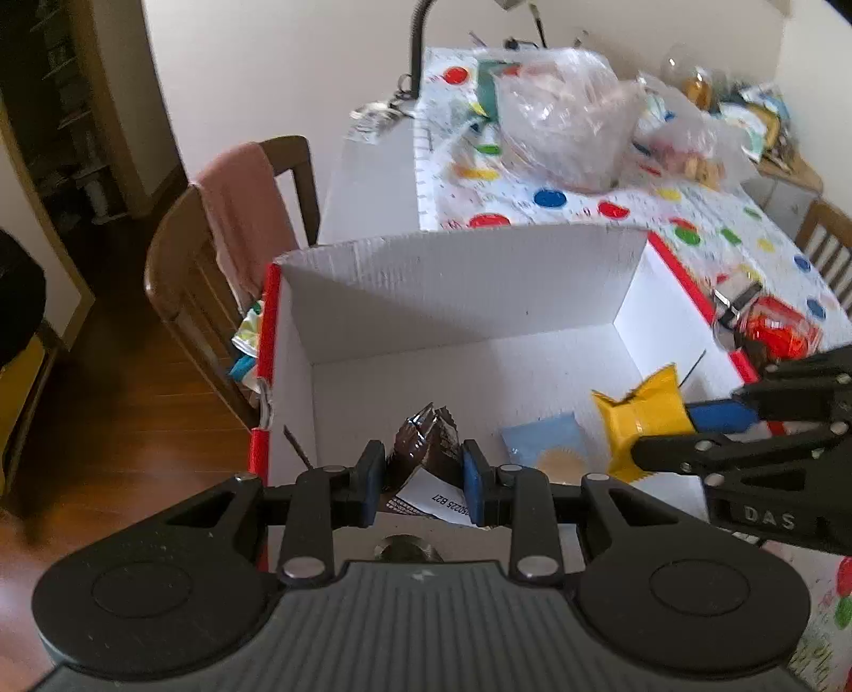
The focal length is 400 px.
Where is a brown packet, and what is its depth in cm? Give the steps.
Pixel: (427, 438)
Edges: (393, 449), (459, 444)
Size in pixels = √((459 - 393)² + (449 - 444)²) = 66 px
True size ≈ 2.4 cm
Depth = focal length × true size / size in pixels = 400 × 2.4 / 66 = 14.5 cm
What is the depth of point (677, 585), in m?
0.047
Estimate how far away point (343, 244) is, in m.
0.240
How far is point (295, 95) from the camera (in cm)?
76.3
